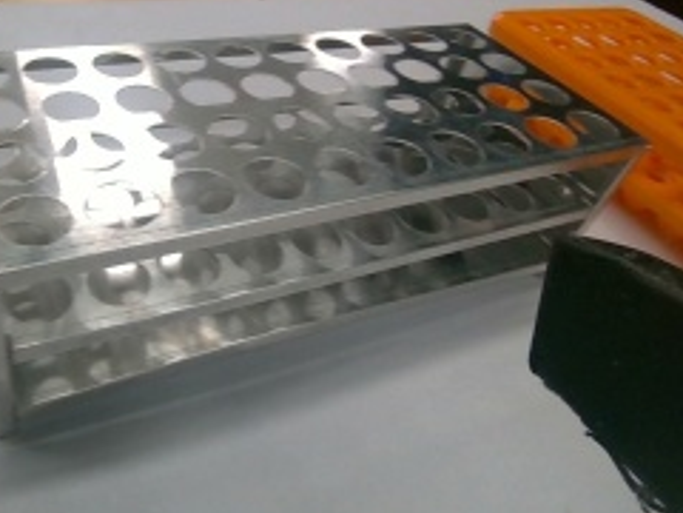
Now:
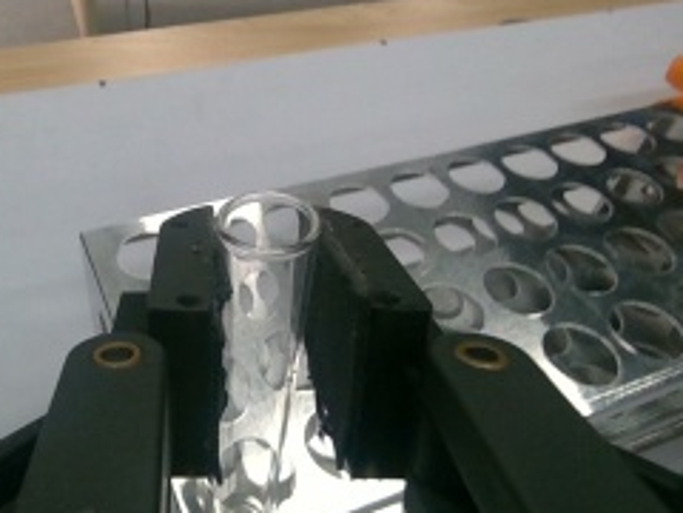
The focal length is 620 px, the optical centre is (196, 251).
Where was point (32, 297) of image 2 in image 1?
out of view
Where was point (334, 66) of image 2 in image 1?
[212, 10]
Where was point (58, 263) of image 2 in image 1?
out of view
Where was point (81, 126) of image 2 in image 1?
out of view
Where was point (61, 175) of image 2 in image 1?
out of view
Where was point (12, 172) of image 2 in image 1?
out of view
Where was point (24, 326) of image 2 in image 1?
out of view
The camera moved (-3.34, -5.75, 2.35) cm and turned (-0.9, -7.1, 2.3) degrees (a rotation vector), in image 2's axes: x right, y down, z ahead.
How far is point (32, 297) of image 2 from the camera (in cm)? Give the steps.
Same point in image 1: out of view, so can't triangulate
Estimated depth ~ 26.5 cm
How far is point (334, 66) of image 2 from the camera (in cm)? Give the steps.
Same point in image 1: (212, 10)
Lens distortion: small
Corrected for the turn = (212, 10) rotated by (0.9, 7.1, -2.3) degrees = (280, -6)
Shift in y = -6 - 66 = -72 px
Pixels from centre = -6 - 251 = -257 px
Depth = (focal length * move down - pixels from centre * move ahead) / shift = (620 * (-5.75) - (-257) * 2.35) / (-72) = (-3565 - (-603.95)) / (-72) = -2961.05 / (-72) = 41.1 cm
